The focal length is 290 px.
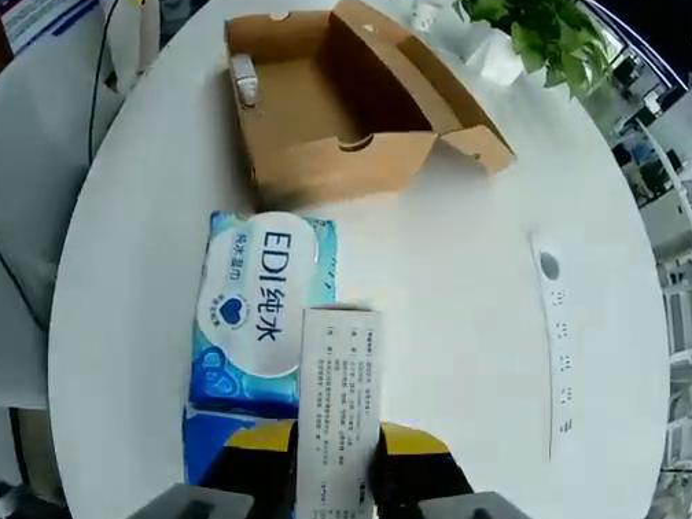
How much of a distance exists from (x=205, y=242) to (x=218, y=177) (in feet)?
0.24

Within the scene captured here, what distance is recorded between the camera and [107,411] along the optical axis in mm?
165

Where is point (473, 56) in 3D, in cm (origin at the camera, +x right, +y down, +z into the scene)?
(26.5, -43.0, 45.1)

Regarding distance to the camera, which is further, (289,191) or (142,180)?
(142,180)

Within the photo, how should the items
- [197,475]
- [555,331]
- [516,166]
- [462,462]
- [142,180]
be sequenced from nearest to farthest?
[197,475] < [462,462] < [142,180] < [555,331] < [516,166]

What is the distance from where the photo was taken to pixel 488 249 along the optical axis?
299 millimetres

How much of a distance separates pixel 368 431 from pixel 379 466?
0.01 meters

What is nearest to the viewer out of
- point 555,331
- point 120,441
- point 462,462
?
point 120,441

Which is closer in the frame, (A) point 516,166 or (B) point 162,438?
(B) point 162,438

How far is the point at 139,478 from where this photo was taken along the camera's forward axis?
14.8 centimetres

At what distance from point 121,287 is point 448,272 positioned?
0.32 metres

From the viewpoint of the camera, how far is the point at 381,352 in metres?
0.09

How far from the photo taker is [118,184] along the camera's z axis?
245 mm

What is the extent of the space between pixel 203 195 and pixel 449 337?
0.901 ft

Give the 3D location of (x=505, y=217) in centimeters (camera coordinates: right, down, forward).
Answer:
(20.2, -5.7, 32.4)

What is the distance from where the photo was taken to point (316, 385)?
8.6cm

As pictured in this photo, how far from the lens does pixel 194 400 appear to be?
0.500ft

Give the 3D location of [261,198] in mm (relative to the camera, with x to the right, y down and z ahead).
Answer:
(-70, -52, 232)

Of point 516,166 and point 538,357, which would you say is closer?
point 538,357

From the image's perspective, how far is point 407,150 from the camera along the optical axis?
23.2cm

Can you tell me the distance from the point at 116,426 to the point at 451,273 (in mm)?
355

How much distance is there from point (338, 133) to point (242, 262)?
20.9 cm

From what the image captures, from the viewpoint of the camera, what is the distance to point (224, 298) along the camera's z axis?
162 millimetres
